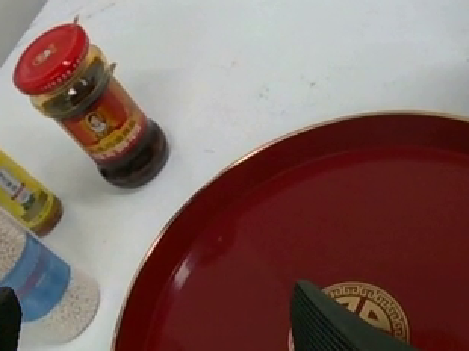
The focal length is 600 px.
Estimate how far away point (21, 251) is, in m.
0.397
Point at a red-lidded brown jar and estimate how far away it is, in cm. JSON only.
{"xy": [68, 79], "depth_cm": 42.4}
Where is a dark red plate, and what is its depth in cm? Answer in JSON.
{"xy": [451, 230], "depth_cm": 35.1}
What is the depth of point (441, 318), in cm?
32.7
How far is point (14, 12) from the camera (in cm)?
87.1
